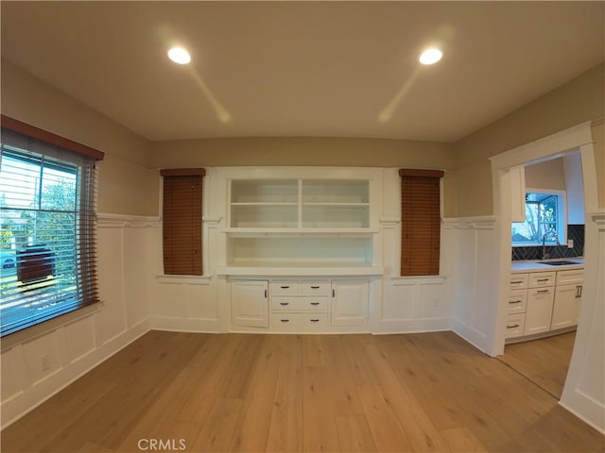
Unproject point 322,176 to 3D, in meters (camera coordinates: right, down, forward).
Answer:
(0.25, -0.62, 2.66)

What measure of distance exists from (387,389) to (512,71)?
2.57 metres

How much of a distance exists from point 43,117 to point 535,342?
5.20 meters

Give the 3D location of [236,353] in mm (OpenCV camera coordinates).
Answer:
(-692, 1339, 2236)

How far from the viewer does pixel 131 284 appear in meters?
2.44

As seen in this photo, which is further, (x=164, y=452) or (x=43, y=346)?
(x=43, y=346)

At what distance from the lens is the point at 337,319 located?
2.66 m

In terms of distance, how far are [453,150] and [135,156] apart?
3.89 metres

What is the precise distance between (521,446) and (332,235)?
2146mm

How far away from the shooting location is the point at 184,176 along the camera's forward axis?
2656 millimetres

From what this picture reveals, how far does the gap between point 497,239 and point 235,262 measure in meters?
3.02

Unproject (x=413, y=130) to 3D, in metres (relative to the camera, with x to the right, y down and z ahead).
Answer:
(1.27, -1.09, 2.42)

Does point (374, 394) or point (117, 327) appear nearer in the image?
point (374, 394)

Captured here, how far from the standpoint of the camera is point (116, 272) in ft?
7.39

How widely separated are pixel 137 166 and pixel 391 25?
9.25 feet

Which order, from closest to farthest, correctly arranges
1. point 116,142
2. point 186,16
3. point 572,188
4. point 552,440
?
point 186,16, point 552,440, point 116,142, point 572,188

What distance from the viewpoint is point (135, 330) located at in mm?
2463

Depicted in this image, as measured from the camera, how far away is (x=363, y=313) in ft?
8.80

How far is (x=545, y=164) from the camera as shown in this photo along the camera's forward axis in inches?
126

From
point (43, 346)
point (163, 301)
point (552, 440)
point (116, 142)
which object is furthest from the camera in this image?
point (163, 301)

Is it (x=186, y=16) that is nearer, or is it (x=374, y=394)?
(x=186, y=16)

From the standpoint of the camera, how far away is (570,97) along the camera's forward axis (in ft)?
5.16

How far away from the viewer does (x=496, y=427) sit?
143 centimetres
